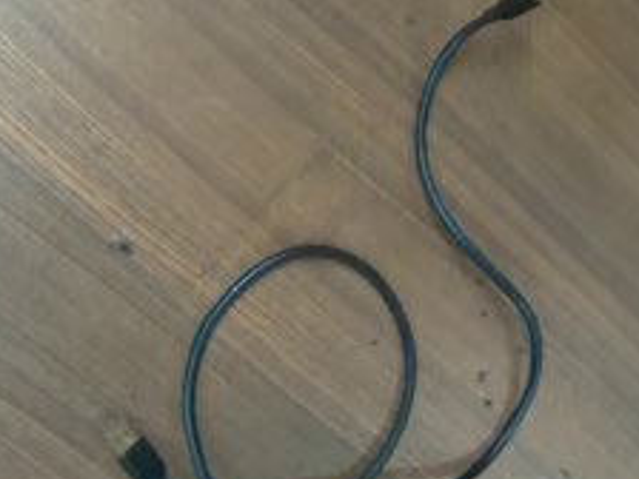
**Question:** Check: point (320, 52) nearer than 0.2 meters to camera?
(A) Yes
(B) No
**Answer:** B

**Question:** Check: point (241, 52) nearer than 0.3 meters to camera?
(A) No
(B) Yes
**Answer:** A

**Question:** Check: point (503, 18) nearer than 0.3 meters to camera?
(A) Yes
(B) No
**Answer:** B

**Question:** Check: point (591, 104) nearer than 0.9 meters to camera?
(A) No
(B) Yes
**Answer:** B

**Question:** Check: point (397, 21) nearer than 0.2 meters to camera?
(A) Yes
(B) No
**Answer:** B

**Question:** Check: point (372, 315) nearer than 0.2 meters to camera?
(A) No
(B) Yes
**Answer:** A

